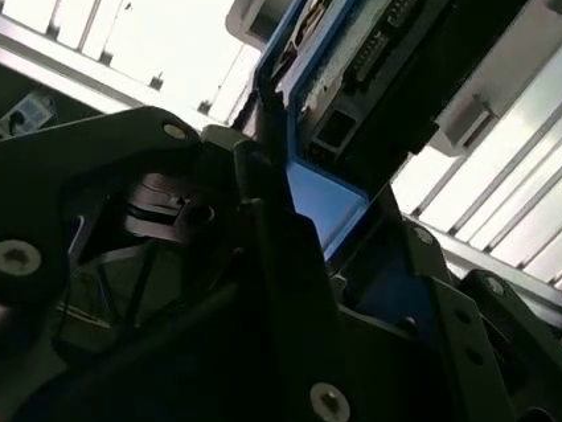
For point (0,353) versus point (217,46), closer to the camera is point (0,353).
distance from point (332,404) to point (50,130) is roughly 6.4 cm
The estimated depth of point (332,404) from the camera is 6.7 cm.
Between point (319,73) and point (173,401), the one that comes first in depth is point (173,401).
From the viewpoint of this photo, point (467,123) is 38.0 cm away.
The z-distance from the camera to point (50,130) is 8.9 cm.
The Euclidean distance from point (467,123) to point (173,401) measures 35.8 cm.
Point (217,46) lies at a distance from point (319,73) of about 26.1 cm.
